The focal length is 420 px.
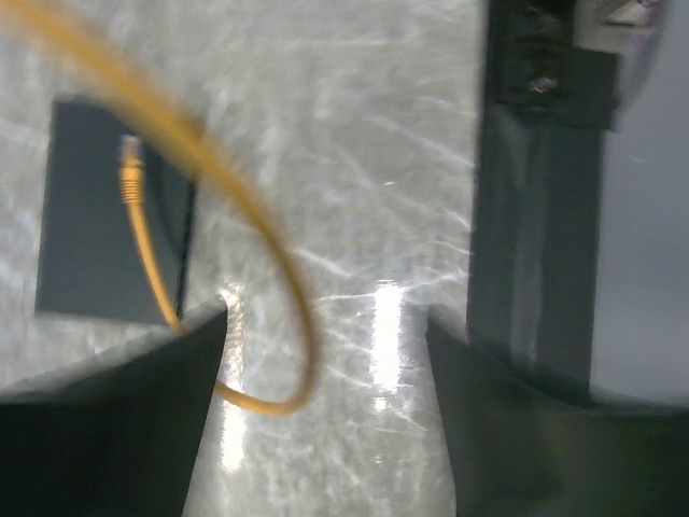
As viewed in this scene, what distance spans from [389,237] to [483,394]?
0.271 metres

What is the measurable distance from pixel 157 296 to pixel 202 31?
8.18 inches

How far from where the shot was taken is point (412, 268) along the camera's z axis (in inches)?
14.17

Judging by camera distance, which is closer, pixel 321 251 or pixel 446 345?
pixel 446 345

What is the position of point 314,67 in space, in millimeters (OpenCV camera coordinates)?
(-23, -156, 337)

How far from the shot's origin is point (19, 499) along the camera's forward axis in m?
0.061

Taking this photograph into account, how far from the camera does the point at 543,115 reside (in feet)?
1.174

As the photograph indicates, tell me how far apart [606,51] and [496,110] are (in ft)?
0.363

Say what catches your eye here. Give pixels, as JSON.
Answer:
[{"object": "yellow cable", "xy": [291, 270]}]

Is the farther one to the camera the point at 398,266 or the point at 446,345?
the point at 398,266

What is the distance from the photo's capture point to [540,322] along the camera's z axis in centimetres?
37.4

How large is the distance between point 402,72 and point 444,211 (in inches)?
4.72

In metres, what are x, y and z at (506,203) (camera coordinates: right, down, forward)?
(0.141, -0.050, 0.363)

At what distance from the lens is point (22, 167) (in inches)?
12.58

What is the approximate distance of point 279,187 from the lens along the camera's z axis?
1.122 ft

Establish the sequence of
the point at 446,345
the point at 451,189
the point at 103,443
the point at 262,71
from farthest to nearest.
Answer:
the point at 451,189 → the point at 262,71 → the point at 446,345 → the point at 103,443

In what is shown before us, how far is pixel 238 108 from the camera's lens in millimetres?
333

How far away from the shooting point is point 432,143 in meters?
0.353
